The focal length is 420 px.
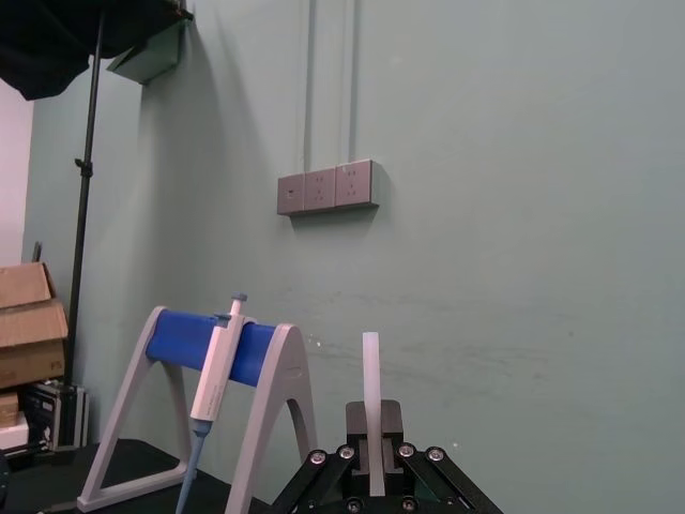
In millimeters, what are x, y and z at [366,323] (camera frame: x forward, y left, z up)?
(843, -39, -120)

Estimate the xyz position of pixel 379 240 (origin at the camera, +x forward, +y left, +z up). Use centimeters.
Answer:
(84.0, -6.5, 4.7)

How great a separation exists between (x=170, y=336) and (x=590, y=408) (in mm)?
603

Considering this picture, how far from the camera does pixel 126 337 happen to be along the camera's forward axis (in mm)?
1447

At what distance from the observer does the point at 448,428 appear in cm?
72.0

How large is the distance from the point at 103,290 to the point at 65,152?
0.843 metres

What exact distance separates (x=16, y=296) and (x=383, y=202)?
1.530 m

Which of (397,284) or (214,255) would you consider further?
(214,255)

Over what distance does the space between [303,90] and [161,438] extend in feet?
3.597

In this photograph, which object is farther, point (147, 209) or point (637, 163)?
point (147, 209)

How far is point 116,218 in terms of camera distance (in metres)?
1.567

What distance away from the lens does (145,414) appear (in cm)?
135.1

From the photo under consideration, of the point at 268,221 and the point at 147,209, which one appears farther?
the point at 147,209

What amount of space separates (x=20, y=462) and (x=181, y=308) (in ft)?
2.854

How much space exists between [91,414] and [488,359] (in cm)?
154.3

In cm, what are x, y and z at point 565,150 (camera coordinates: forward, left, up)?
(64.4, -33.7, 17.5)

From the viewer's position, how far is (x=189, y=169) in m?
1.282

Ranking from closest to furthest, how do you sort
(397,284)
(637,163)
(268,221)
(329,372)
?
(637,163)
(397,284)
(329,372)
(268,221)

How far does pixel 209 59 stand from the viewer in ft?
4.155

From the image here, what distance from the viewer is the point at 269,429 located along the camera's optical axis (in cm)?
43.3

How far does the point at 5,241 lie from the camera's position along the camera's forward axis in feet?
7.303

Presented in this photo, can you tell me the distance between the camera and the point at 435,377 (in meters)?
0.744

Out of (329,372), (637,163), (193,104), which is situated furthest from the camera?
(193,104)
